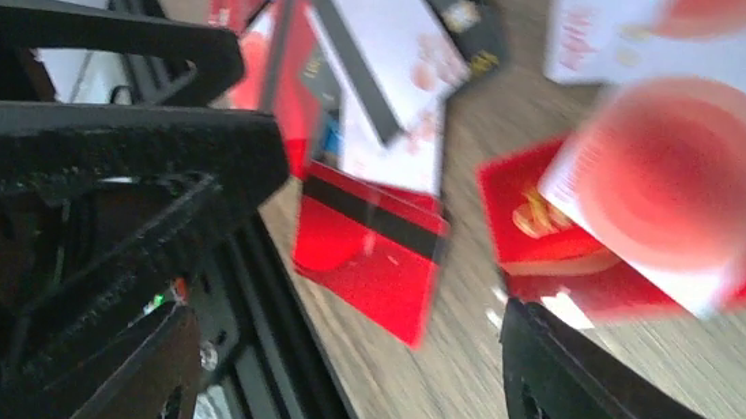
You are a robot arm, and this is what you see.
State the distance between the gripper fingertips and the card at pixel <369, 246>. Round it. approx. 5 inches
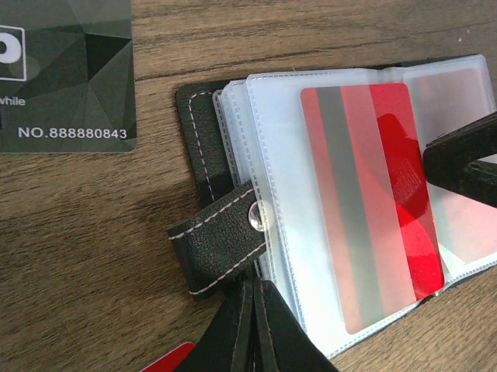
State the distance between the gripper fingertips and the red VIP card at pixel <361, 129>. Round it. approx. 3 inches
